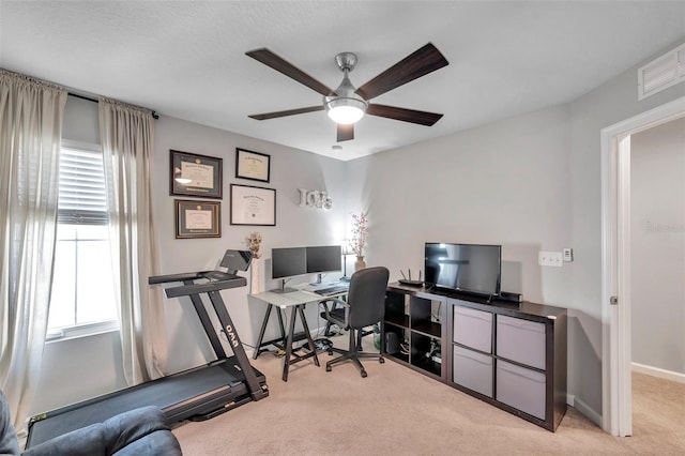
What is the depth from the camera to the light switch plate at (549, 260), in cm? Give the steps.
Opposite edges: (538, 258), (563, 259)
Actual size across the view ≈ 21.9 cm
Size in pixels = √((563 - 538)² + (259 - 258)²) = 25 px
Focal length ≈ 290 px
Distance from the camera = focal length × actual size / size in pixels = 290 × 21.9 / 25 = 254.0 cm
